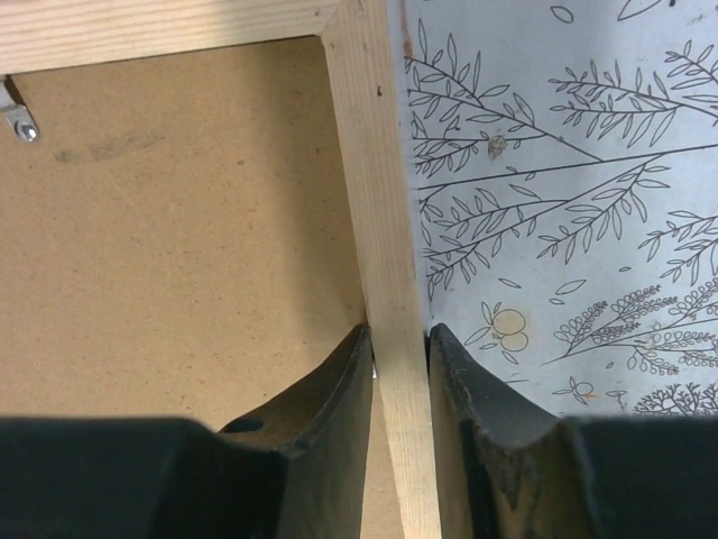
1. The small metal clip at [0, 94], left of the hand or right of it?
left
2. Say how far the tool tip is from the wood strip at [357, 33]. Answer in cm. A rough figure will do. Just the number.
8
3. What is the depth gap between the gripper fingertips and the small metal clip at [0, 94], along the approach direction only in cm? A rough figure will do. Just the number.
4
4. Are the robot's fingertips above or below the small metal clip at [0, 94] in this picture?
below
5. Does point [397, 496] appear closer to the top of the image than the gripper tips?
no
